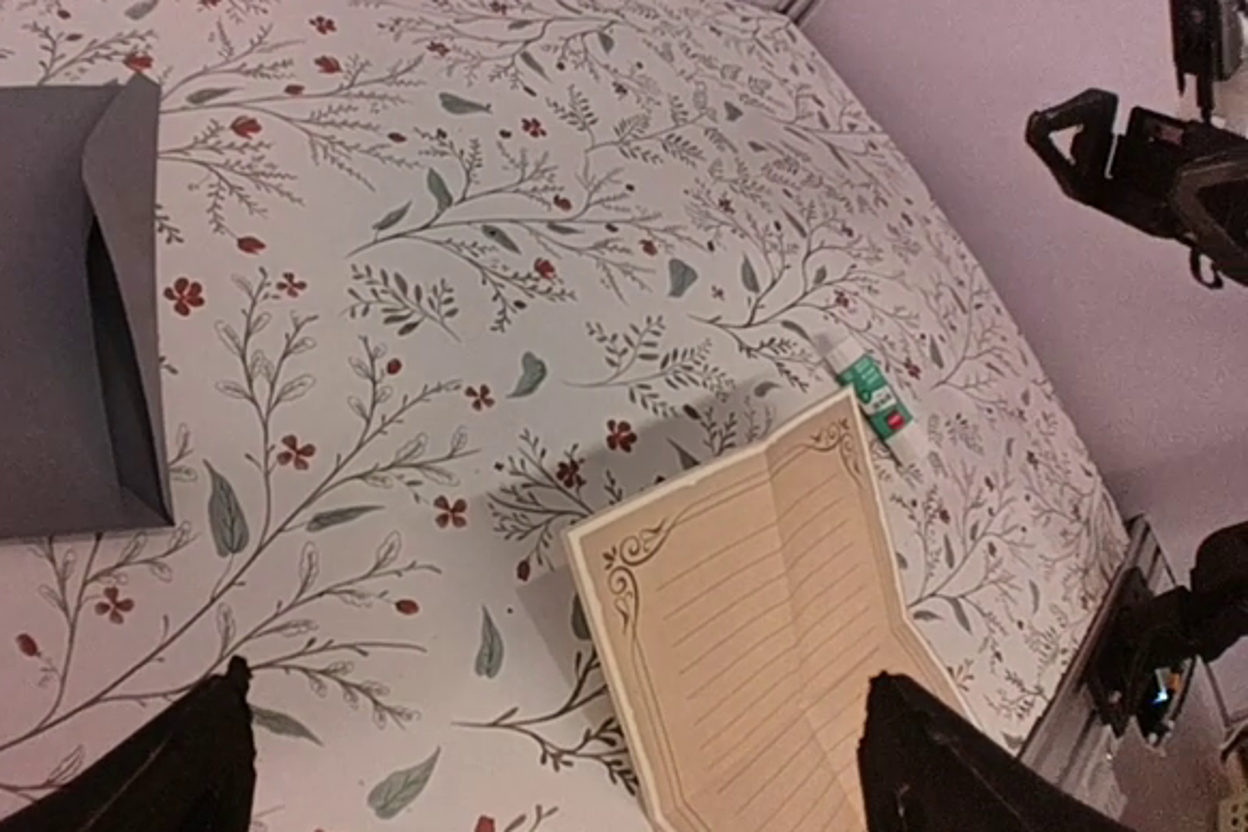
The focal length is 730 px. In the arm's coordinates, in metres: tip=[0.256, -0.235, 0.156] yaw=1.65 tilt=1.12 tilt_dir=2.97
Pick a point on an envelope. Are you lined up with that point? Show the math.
Envelope: pixel (20, 412)
Where the gripper would land if it went straight down: (339, 758)
Offset right in the image ≈ -0.133 m
Offset up in the image ≈ 0.092 m
Image right, in the arm's axes = (cos(yaw), sin(yaw)) = (cos(1.65), sin(1.65)) = (-0.079, 0.997)
Image up, in the arm's axes = (-sin(yaw), cos(yaw)) = (-0.997, -0.079)
Move = offset right × image right + offset up × image up = -0.133 × (-0.079, 0.997) + 0.092 × (-0.997, -0.079) = (-0.081, -0.140) m
New position = tip + move = (0.256, -0.235) + (-0.081, -0.140) = (0.175, -0.375) m
Length of the move = √((-0.081)² + (-0.140)²) = 0.162 m
Lined up (within 0.02 m)? 0.162 ≥ 0.02, so no
